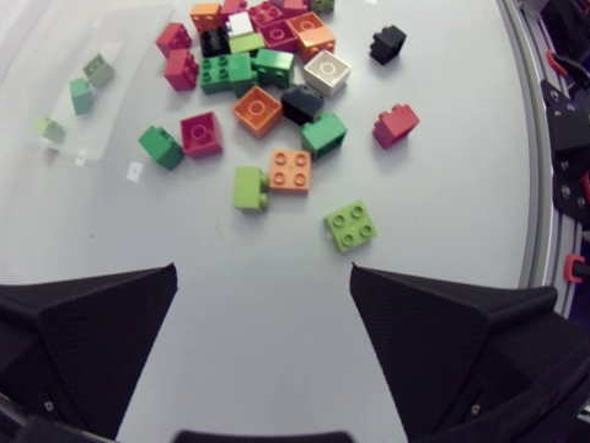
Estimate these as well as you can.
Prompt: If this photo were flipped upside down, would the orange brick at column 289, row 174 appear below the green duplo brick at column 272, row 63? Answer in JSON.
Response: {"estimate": "no"}

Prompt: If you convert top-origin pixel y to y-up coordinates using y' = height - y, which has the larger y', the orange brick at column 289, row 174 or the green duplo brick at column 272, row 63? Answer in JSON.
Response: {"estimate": "the green duplo brick"}

